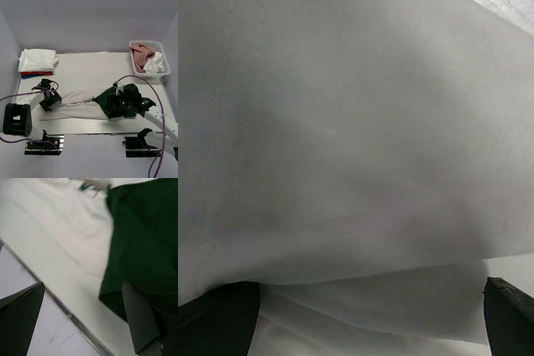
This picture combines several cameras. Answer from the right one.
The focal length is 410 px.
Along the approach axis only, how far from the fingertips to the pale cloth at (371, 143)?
About 1.9 cm.
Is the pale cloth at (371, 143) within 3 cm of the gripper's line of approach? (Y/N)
N
